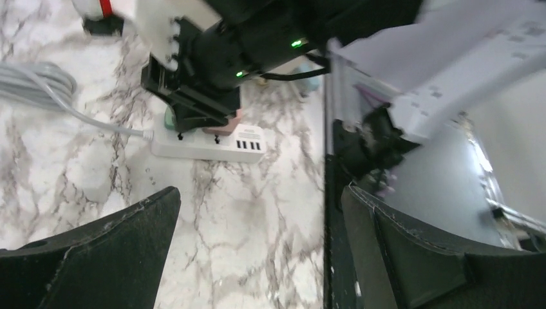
Find the real distance, not the image one, between the spot at pixel (121,217) and the spot at pixel (443,241). A rough figure will do. Write numbers in words. ten centimetres
Where along the depth axis is the spot at pixel (403,129), counting from the camera? A rough figure will do. Write numbers in words. forty centimetres
Looking at this photo, what's the depth of the spot at pixel (338,179)? A rough figure will do. Write numbers in words. fifty centimetres
